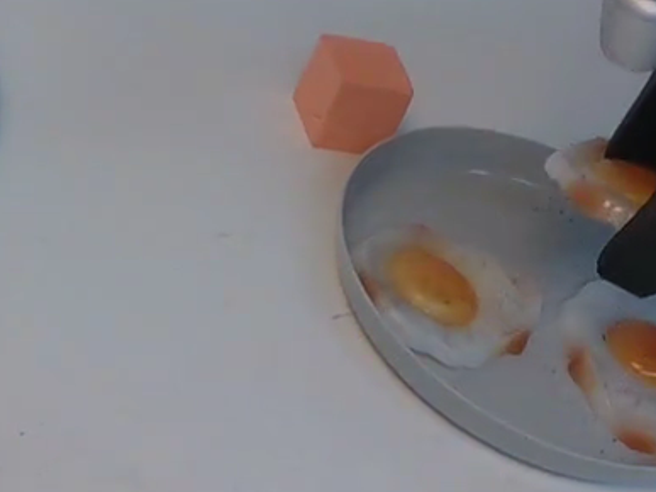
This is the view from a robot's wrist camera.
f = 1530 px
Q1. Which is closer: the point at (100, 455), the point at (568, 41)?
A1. The point at (100, 455)

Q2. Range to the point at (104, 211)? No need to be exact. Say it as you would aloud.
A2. Fifty-seven centimetres

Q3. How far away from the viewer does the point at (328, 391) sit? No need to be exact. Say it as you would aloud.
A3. Fifty-four centimetres

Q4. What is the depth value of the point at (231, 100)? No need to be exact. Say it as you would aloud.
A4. Sixty-five centimetres

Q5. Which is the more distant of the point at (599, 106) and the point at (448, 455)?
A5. The point at (599, 106)

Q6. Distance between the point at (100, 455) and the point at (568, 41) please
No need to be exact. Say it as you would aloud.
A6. Forty-three centimetres

